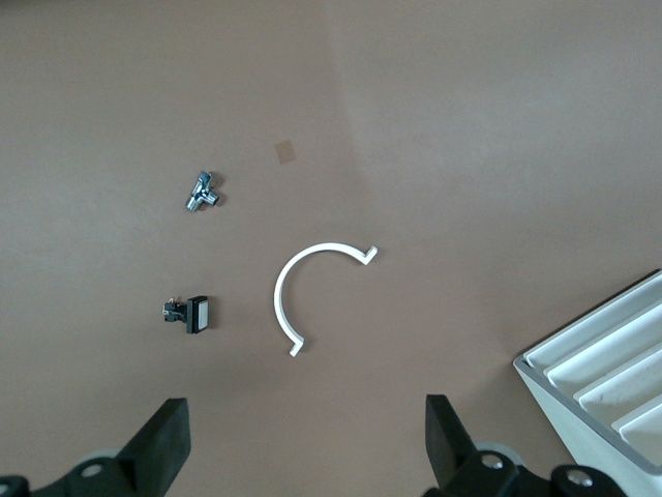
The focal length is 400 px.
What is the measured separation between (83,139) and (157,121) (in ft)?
0.371

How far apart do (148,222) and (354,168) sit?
313 millimetres

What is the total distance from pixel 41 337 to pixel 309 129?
512 millimetres

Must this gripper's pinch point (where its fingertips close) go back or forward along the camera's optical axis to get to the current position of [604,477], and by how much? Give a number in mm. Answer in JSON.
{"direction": "back", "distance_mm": 69}

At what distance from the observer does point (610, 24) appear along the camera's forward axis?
22.15 inches

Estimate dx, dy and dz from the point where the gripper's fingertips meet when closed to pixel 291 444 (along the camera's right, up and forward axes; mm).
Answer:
(-56, -235, 454)

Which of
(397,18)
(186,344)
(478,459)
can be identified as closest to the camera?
(478,459)

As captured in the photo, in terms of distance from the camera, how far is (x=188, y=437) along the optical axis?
0.509 ft

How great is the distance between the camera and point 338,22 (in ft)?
1.849

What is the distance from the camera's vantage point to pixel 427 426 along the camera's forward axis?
0.471ft

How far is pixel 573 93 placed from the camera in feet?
1.873

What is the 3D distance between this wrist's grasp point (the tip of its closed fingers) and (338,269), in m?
0.433

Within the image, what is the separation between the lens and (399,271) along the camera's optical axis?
1.951 ft

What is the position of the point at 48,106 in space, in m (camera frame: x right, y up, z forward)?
(-0.414, 0.213, 0.575)

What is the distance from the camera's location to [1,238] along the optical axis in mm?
592

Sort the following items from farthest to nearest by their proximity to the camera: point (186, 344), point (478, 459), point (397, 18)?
point (186, 344) > point (397, 18) > point (478, 459)

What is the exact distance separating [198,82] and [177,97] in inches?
1.47

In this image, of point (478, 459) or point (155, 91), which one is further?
point (155, 91)

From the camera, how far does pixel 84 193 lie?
58.6 cm

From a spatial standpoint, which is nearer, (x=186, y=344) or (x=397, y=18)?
(x=397, y=18)

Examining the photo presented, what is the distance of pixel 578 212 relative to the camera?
0.586m

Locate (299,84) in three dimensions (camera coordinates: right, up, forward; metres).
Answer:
(-0.050, 0.241, 0.571)

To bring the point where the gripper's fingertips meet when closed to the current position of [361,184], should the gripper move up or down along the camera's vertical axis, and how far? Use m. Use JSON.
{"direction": "up", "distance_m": 0.161}

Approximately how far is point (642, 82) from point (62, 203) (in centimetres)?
86.0

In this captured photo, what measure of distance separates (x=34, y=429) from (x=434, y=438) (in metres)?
0.723

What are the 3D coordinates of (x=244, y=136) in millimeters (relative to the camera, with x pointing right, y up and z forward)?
(-129, 169, 578)
